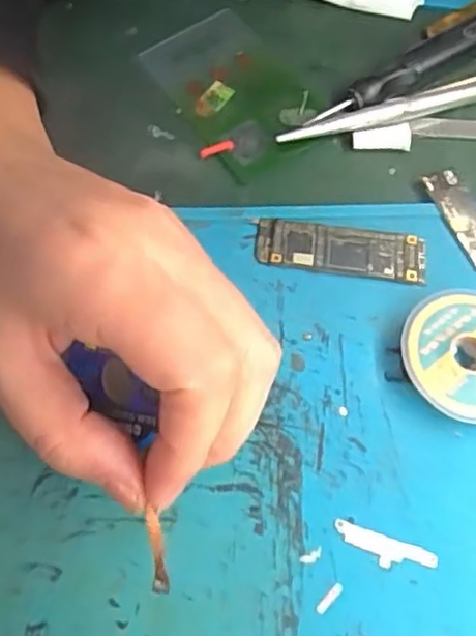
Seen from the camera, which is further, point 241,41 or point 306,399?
point 241,41

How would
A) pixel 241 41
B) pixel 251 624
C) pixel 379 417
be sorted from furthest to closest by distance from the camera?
pixel 241 41, pixel 379 417, pixel 251 624

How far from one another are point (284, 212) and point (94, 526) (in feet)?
0.43

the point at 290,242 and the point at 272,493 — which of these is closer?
the point at 272,493

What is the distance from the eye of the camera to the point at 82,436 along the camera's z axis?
0.19 metres

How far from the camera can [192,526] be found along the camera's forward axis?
0.749 ft

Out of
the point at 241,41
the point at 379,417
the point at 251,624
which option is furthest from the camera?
the point at 241,41

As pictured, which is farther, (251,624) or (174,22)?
(174,22)

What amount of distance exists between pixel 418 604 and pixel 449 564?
0.052ft

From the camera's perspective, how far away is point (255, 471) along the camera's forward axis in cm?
23.4

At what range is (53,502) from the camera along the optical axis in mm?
227

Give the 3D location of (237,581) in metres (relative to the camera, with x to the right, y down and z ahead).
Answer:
(-0.001, 0.080, 0.223)

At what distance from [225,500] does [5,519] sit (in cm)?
7.1

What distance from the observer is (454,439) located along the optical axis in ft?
0.79

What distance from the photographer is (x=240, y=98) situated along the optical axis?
0.946 feet

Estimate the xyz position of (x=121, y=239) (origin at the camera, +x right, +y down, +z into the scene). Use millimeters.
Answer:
(-31, -21, 174)

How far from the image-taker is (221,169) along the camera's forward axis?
275 millimetres

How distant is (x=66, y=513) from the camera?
0.745ft

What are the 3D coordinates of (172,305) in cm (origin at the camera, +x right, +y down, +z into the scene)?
(-1.7, -0.4, 17.3)

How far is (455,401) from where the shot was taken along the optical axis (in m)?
0.23

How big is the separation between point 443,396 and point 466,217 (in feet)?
0.26

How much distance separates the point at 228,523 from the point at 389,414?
2.61 inches
